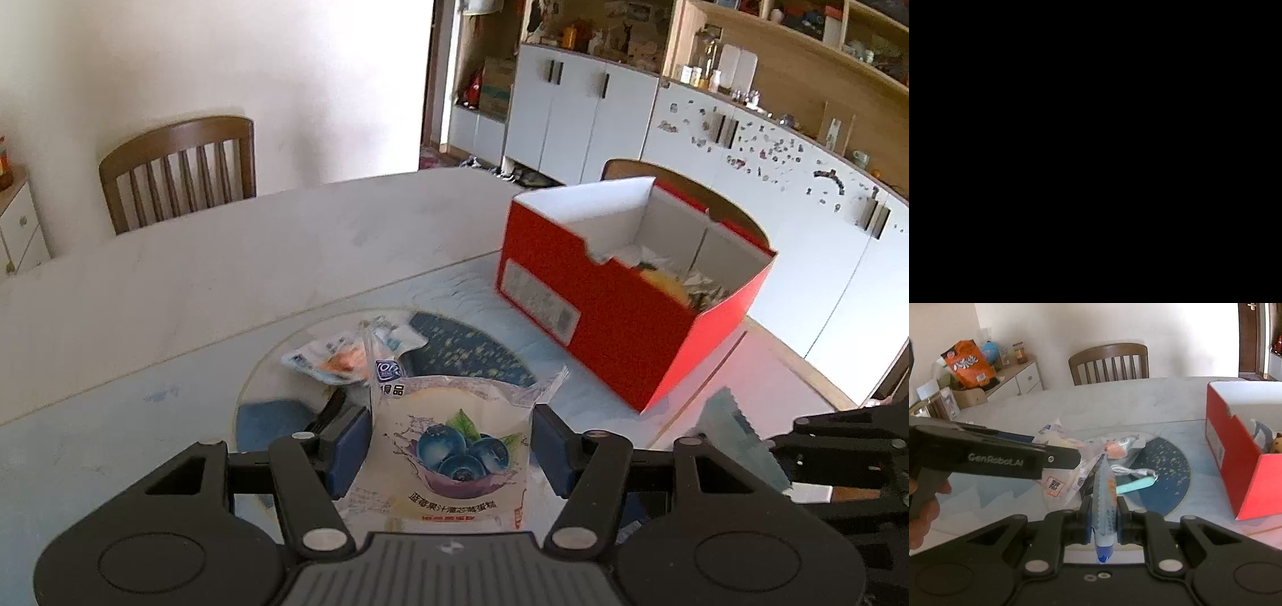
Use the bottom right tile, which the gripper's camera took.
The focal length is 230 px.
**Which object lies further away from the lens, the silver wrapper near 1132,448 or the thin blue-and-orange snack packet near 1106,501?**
The silver wrapper

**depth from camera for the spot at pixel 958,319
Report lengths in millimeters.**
1002 millimeters

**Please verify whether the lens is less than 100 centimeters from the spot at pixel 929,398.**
Yes

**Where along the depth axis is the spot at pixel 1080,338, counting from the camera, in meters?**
1.235 meters

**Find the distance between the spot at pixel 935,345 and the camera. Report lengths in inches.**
34.1 inches

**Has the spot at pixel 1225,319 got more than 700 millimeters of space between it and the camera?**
Yes

